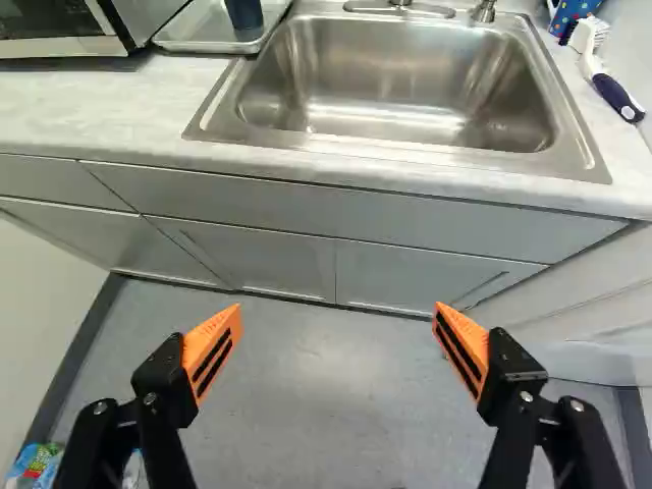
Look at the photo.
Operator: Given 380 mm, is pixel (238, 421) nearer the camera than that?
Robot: No
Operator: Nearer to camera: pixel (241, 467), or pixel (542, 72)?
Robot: pixel (542, 72)
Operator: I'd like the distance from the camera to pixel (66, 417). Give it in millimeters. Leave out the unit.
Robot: 927
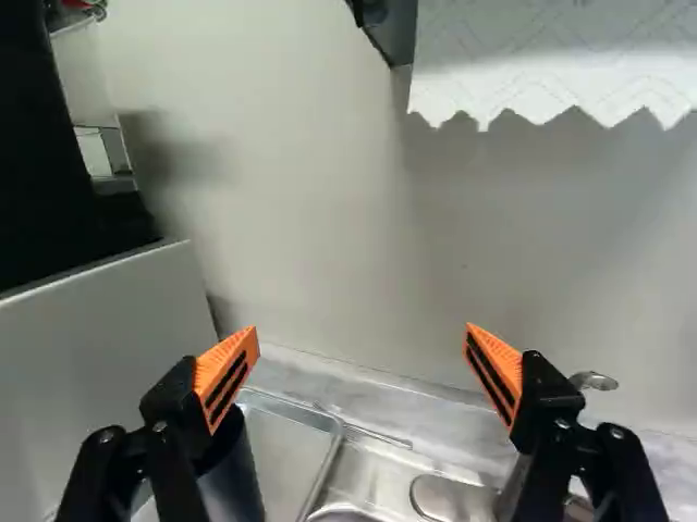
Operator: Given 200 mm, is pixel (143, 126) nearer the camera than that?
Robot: No
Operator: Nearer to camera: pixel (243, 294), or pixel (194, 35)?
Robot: pixel (194, 35)
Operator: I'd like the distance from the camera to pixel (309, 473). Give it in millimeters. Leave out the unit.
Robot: 380
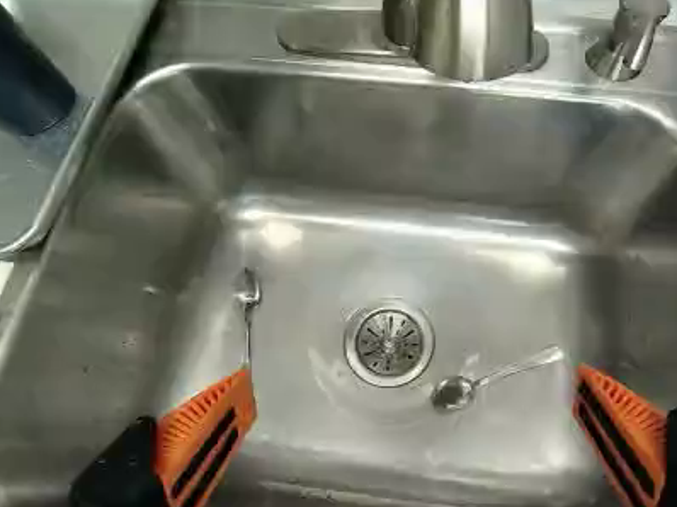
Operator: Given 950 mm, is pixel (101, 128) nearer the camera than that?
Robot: Yes
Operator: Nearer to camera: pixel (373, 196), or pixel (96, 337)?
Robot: pixel (96, 337)
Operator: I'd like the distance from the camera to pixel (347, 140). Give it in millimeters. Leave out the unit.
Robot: 470
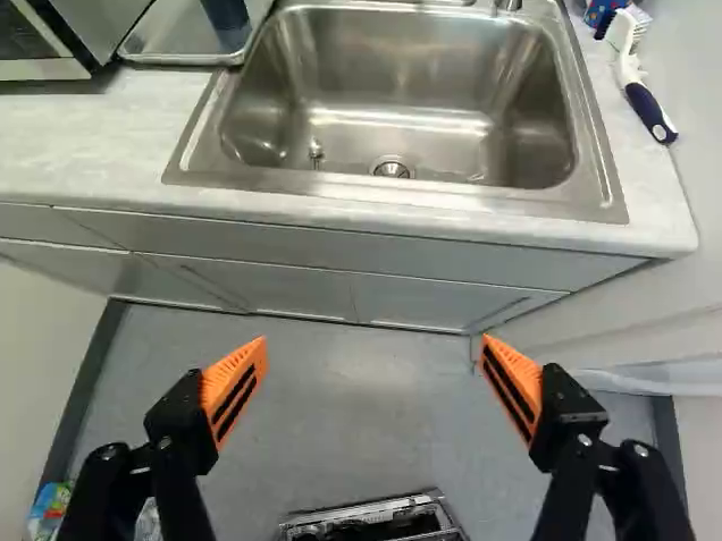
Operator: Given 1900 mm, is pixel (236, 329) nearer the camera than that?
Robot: Yes
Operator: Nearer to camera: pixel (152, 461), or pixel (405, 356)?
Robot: pixel (152, 461)
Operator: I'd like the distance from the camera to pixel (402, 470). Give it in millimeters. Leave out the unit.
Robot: 971
